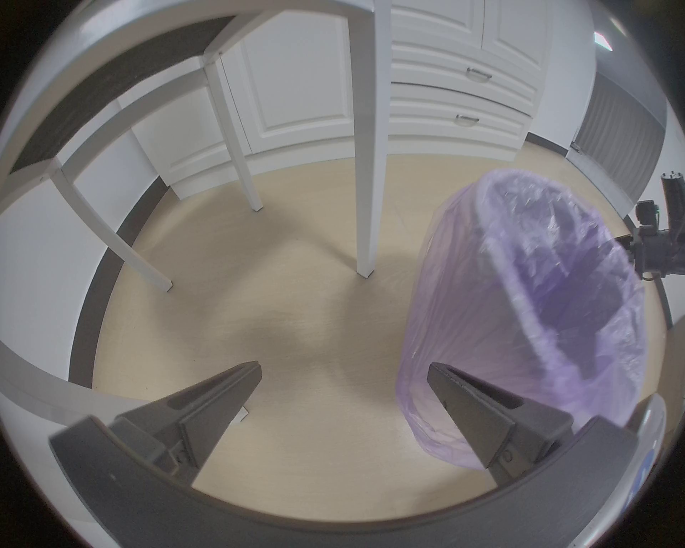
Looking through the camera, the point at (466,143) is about 22.8 in away.
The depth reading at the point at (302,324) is 12.1 in.
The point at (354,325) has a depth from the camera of 11.8 in.
